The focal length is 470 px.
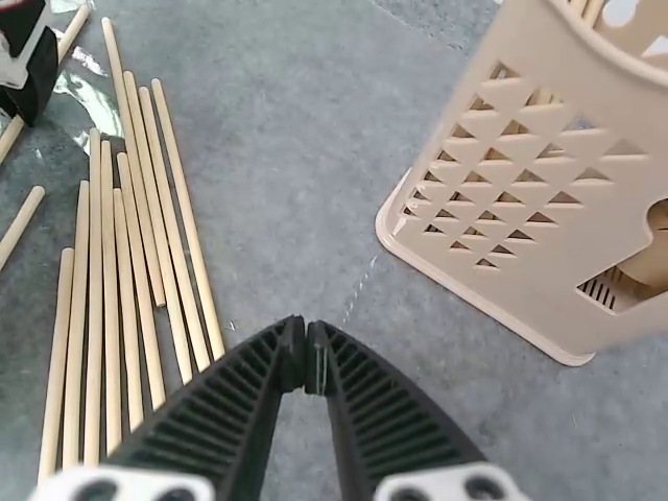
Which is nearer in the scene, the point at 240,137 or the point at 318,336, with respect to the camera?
the point at 318,336

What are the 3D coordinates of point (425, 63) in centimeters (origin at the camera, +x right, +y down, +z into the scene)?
(6.1, -14.0, 35.3)

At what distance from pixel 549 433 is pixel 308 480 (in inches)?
5.01

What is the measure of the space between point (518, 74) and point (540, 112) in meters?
0.015

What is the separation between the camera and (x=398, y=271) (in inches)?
10.53

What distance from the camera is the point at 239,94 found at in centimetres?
29.7

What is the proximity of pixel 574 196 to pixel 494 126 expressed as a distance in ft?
0.133

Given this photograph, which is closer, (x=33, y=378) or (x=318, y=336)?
(x=318, y=336)

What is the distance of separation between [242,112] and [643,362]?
0.283 metres

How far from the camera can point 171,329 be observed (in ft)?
0.736

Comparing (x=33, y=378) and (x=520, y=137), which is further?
(x=33, y=378)

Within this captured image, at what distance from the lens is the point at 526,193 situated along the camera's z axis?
189mm

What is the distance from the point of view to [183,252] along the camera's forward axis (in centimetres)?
24.0

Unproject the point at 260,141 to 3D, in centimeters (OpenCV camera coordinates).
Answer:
(-5.1, -6.7, 28.6)

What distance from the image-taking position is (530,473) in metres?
0.233

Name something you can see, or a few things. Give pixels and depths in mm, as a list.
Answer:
- basket (521, 198): 193 mm

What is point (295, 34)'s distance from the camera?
1.092ft

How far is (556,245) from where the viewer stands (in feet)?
0.662
